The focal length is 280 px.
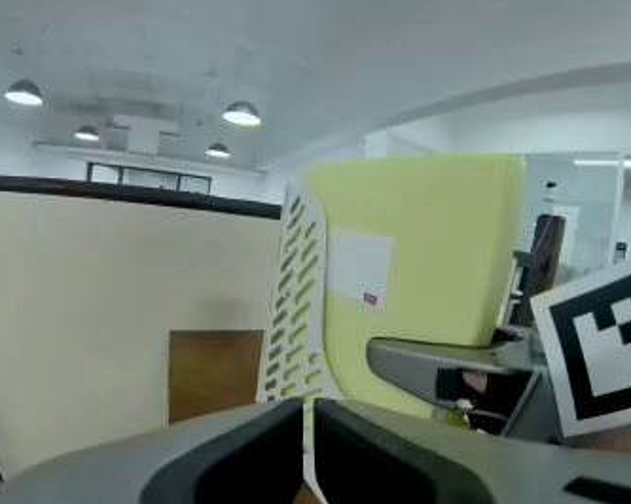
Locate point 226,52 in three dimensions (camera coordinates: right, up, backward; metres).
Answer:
(-1.207, 2.812, -3.437)

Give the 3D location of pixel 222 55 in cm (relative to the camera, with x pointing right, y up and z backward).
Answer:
(-128.1, 280.4, -350.0)

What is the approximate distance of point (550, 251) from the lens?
1.39 metres

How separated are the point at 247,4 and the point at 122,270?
361.6 centimetres

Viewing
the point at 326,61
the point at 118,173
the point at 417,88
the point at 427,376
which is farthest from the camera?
the point at 118,173

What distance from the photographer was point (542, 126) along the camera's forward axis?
9.319 ft

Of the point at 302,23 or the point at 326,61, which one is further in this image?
the point at 326,61

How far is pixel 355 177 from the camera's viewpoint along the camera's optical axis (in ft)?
0.83

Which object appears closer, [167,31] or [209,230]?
[209,230]

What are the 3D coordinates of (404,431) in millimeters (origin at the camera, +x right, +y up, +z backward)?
(27, -52, -73)

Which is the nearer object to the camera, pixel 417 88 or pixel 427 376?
pixel 427 376

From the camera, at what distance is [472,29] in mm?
1939

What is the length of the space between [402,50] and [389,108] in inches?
25.91

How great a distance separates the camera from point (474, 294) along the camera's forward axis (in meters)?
0.16

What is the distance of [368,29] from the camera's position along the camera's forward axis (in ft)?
9.83

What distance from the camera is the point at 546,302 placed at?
106 mm

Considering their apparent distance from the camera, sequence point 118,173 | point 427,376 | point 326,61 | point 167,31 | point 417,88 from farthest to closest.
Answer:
point 118,173
point 326,61
point 167,31
point 417,88
point 427,376

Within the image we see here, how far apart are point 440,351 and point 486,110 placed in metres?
4.14

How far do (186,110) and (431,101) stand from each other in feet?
14.74

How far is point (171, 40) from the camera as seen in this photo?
308.5 cm

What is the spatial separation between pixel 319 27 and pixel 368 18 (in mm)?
611

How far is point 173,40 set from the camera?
10.117 feet

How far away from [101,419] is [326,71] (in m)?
4.45
